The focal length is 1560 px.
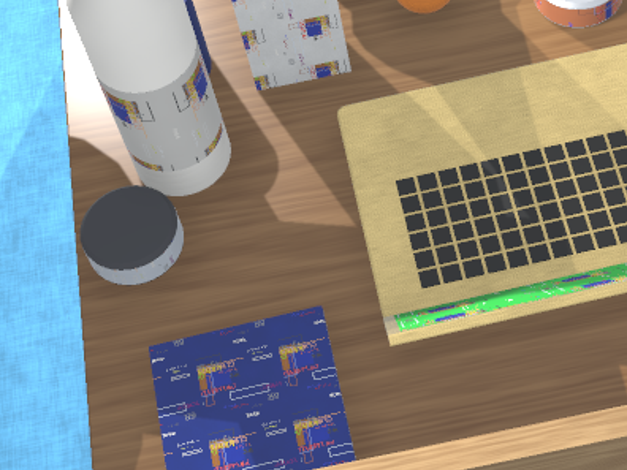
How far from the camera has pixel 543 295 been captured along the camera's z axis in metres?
1.12

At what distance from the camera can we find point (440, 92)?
1407mm

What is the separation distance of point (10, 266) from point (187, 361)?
106.5 centimetres

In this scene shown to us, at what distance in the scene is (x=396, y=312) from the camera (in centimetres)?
129.6

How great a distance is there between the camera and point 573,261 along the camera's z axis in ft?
4.25

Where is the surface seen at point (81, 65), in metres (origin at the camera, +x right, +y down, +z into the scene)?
(-0.220, -0.161, 1.496)

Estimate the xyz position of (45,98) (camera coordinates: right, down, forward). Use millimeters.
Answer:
(-418, -213, 2464)

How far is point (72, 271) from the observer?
2290mm

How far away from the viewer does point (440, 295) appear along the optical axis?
1298 millimetres

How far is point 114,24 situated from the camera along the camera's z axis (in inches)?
47.33

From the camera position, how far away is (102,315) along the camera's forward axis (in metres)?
1.35

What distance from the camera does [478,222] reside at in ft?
4.36

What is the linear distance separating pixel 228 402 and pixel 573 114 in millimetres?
397

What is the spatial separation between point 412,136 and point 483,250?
0.14 m

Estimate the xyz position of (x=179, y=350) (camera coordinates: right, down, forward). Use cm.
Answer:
(-11.0, 9.6, 130.7)
